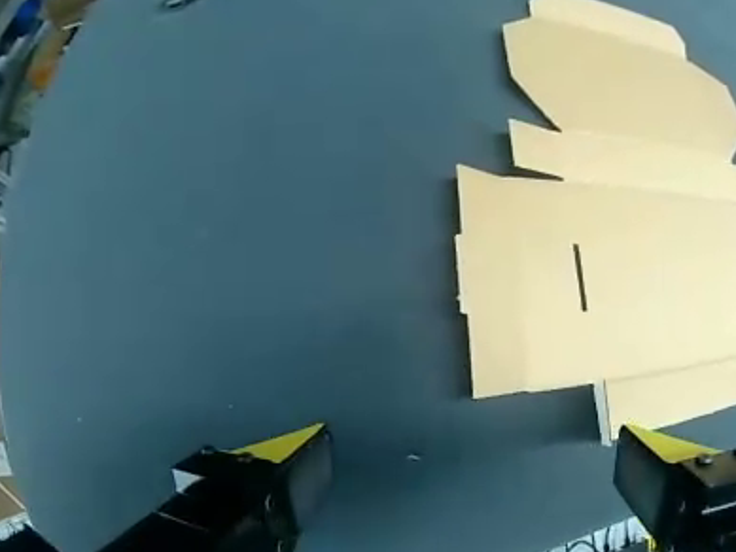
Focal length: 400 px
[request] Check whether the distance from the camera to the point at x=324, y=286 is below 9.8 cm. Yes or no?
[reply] No
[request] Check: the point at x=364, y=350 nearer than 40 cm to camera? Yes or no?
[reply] Yes
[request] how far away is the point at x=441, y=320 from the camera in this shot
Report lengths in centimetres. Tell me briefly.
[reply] About 22.7 cm from the camera.
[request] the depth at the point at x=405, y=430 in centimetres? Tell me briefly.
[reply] Approximately 21.4 cm.
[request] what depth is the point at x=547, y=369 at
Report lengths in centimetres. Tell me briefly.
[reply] Maybe 21.6 cm.
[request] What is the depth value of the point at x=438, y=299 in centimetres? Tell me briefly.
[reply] 23.0 cm or so.
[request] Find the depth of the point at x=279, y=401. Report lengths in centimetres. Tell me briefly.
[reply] Close to 22.1 cm.
